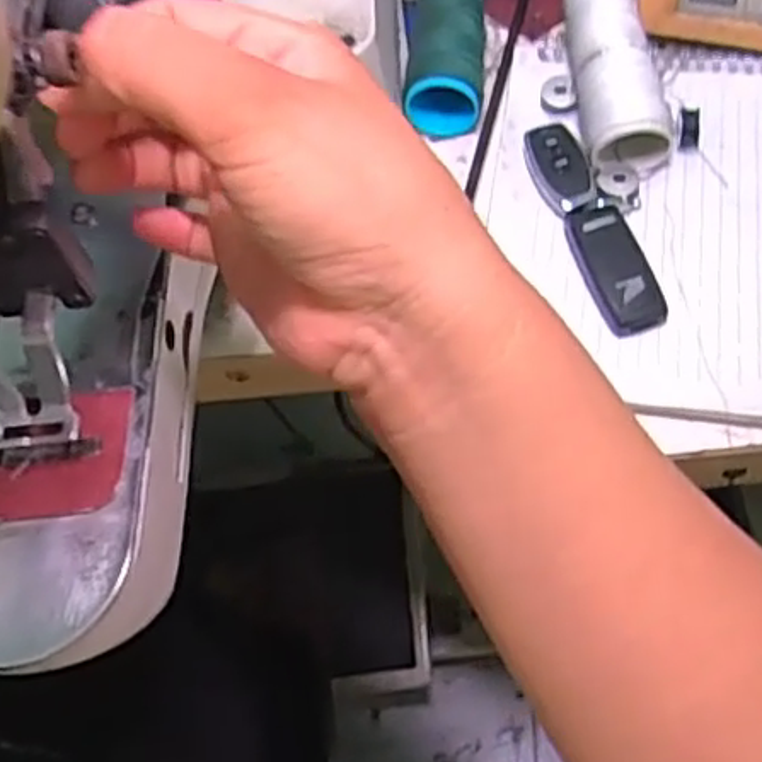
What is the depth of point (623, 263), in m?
0.462
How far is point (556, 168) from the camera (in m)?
0.494
